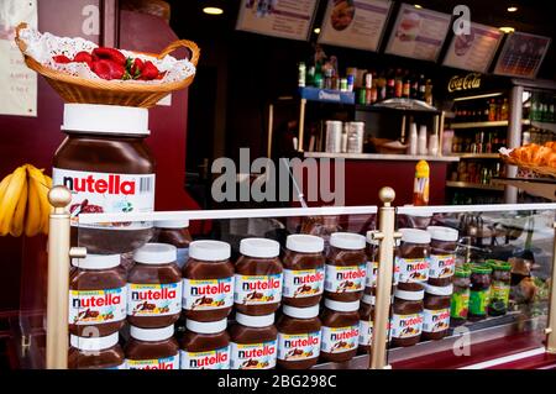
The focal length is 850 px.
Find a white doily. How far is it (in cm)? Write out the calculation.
Pixel: (82, 69)
Endpoints: (20, 38), (193, 74)
Size in the image = √((193 - 20)² + (74 - 38)²) = 177 px
Real size ≈ 33.8 cm
Depth = focal length · real size / size in the image = 850 · 33.8 / 177 = 162.3 cm
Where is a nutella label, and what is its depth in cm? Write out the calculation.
Pixel: (108, 195)
Endpoints: (52, 183), (153, 203)
Size in the image = √((153 - 52)² + (203 - 183)²) = 103 px
Real size ≈ 18.4 cm
Depth = focal length · real size / size in the image = 850 · 18.4 / 103 = 151.8 cm
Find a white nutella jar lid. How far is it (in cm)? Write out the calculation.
Pixel: (105, 119)
Endpoints: (64, 116), (147, 121)
Size in the image = √((147 - 64)² + (121 - 116)²) = 83 px
Real size ≈ 15.0 cm
Depth = focal length · real size / size in the image = 850 · 15.0 / 83 = 153.6 cm
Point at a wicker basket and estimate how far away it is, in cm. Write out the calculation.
Pixel: (111, 88)
Endpoints: (27, 66), (190, 83)
Size in the image = √((190 - 27)² + (83 - 66)²) = 164 px
Real size ≈ 30.5 cm
Depth = focal length · real size / size in the image = 850 · 30.5 / 164 = 158.1 cm
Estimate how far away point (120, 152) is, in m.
1.54
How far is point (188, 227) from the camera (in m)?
1.65
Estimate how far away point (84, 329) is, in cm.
143.6
